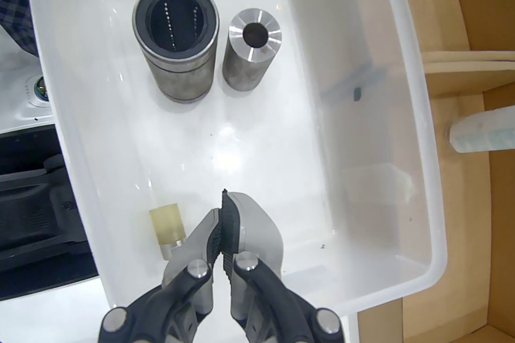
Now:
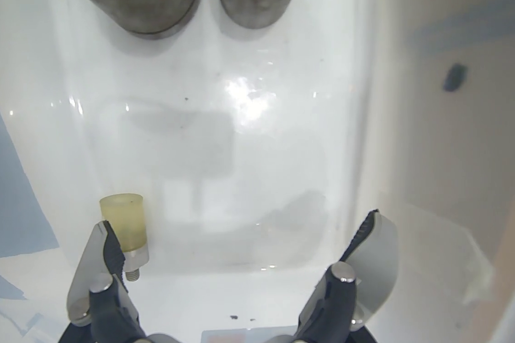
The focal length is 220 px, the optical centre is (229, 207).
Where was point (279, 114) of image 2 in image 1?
[268, 138]
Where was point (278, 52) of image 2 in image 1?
[262, 103]
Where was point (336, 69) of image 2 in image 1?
[298, 108]
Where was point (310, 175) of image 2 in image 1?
[295, 174]
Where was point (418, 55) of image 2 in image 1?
[342, 93]
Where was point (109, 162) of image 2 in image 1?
[157, 181]
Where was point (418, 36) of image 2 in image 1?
[340, 83]
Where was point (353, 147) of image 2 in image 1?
[318, 153]
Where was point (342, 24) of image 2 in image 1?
[296, 84]
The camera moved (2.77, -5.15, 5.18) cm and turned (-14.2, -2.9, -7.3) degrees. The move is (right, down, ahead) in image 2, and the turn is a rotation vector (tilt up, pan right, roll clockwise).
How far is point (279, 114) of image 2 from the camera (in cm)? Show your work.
Match in image 1: (268, 138)
Lens distortion: small
Without the rotation = (268, 138) rotated by (14.2, 2.9, 7.3) degrees = (298, 78)
Disparity in y = 78 - 114 = -36 px
Pixels from centre = 78 - 207 = -129 px
Depth = (focal length * move down - pixels from centre * move ahead) / disparity = (220 * (-5.15) - (-129) * 5.18) / (-36) = (-1133 - (-668.22)) / (-36) = -464.78 / (-36) = 12.9 cm
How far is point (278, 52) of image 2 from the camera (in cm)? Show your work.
Match in image 1: (262, 103)
Lens distortion: too large to triangulate
Depth by eye: about 11.7 cm
